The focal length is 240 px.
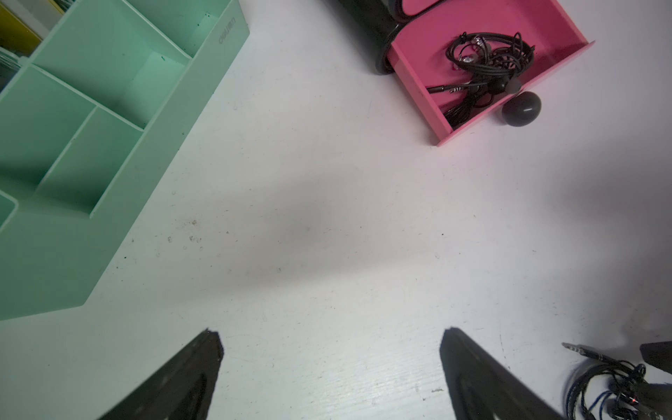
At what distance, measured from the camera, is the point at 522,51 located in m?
0.24

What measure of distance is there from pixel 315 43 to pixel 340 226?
205 millimetres

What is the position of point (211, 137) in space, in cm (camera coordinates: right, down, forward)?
(-13.0, -7.1, 25.4)

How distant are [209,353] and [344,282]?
148mm

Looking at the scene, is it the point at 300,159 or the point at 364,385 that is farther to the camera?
the point at 300,159

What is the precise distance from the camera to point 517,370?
0.680 feet

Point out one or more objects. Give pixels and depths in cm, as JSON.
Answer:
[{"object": "bottom pink drawer", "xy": [419, 62], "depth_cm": 26.0}]

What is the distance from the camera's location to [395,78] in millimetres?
267

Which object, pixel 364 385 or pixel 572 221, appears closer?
pixel 364 385

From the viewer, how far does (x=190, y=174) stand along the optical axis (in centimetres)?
24.6

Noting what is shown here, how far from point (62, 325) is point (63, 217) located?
115 mm

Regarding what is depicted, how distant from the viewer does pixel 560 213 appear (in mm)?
235

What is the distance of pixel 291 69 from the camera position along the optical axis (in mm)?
271

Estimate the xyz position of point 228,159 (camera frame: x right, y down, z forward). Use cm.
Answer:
(-11.0, -4.7, 24.9)

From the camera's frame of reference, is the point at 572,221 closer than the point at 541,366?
No

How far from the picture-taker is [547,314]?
0.709 ft

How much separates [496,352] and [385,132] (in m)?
0.22

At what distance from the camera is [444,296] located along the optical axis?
0.22 meters
